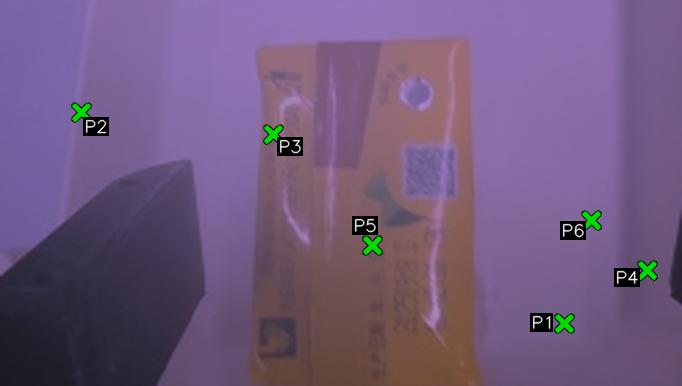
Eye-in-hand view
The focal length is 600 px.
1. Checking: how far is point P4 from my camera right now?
Somewhere near 198 mm.
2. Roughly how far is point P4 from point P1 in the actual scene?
Around 34 mm, point to point.
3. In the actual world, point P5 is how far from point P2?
Just about 137 mm.
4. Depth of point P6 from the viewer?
It's 207 mm away.
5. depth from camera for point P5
Looks like 103 mm.
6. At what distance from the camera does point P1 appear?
Somewhere near 201 mm.
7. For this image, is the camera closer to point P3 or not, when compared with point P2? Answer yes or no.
Yes
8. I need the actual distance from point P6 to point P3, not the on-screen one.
Somewhere around 142 mm.
